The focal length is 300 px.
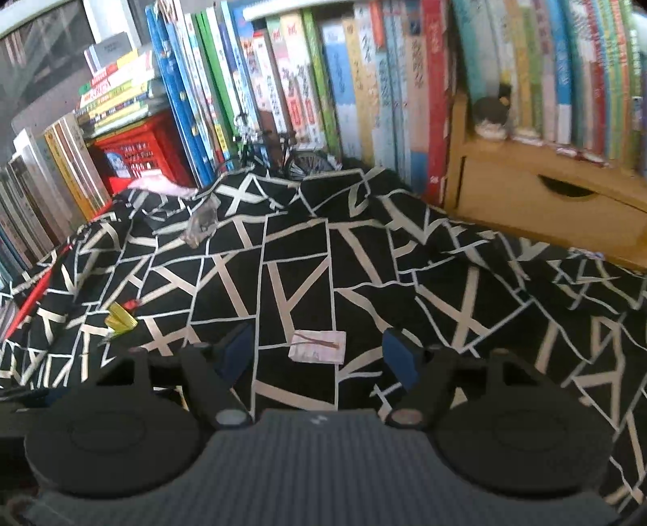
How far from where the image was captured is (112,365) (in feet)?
0.22

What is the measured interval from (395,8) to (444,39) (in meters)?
0.06

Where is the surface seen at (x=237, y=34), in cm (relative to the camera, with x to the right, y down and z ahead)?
(-9.5, -25.5, 26.5)

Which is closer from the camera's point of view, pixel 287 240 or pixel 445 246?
pixel 445 246

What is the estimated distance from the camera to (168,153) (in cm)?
38.8

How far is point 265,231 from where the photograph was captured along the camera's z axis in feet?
1.14

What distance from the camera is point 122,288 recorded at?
1.058ft

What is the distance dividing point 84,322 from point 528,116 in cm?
57.9

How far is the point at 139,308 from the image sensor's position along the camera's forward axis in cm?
29.7

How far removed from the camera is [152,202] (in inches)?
15.60

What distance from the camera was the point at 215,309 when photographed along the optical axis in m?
0.28

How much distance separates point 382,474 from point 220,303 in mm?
269

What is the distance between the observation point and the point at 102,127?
385 mm

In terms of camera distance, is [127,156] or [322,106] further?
[127,156]

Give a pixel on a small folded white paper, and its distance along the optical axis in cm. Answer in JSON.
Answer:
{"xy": [318, 347], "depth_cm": 23.8}

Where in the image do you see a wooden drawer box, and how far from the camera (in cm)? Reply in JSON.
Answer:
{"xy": [546, 202], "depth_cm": 23.9}

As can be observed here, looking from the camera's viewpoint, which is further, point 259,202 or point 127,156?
point 127,156

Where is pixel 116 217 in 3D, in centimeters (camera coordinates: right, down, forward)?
(-29.5, -5.9, 36.0)

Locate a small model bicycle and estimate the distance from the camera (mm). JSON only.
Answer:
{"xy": [279, 158], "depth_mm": 381}

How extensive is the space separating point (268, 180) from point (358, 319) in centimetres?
19.4
